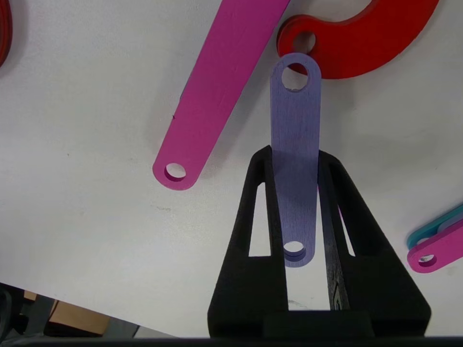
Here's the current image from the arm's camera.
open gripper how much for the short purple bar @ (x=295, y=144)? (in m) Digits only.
0.017

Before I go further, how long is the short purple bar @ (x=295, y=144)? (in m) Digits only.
0.088

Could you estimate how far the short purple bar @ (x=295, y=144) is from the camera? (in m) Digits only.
0.115

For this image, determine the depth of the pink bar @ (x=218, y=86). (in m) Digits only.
0.118

